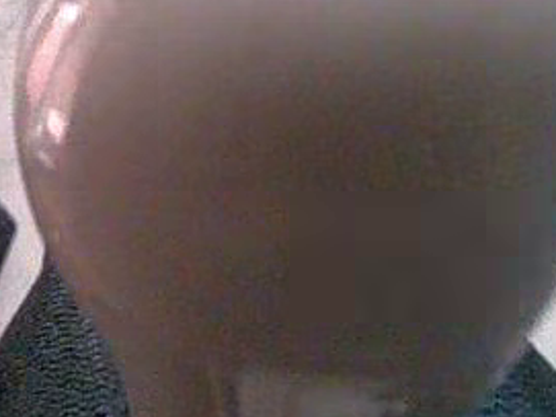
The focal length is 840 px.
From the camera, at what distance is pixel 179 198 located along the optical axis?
54mm

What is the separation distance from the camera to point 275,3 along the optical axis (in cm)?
5.0

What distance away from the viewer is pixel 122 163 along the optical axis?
0.054 m

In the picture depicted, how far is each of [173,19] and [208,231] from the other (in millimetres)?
14

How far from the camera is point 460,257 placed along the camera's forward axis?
0.055 meters

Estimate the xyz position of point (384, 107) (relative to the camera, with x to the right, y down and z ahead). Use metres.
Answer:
(0.006, -0.006, 0.051)

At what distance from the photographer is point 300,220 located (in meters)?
0.053

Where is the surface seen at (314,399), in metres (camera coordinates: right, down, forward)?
(0.002, 0.013, 0.059)

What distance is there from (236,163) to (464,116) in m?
0.014

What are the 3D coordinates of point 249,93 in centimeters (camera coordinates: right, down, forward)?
(-0.2, -0.7, 5.1)

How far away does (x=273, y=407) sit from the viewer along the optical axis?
0.192ft

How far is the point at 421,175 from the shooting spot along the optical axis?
0.171ft

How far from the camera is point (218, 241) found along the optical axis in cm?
5.4

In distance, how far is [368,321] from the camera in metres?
0.056
